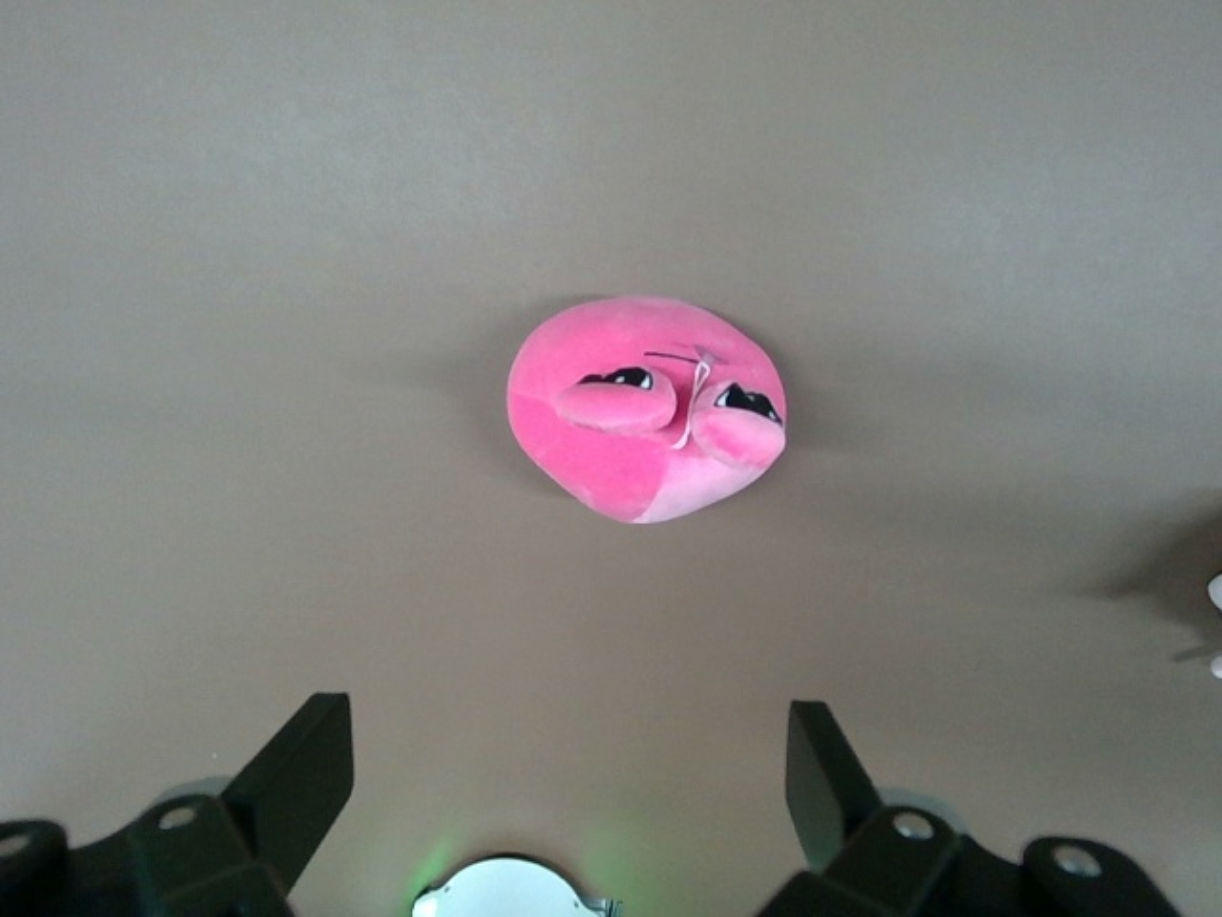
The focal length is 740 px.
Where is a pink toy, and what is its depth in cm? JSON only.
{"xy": [646, 402], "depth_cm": 37.8}
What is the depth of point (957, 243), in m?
0.523
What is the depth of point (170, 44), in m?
0.506
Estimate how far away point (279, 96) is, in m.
0.513
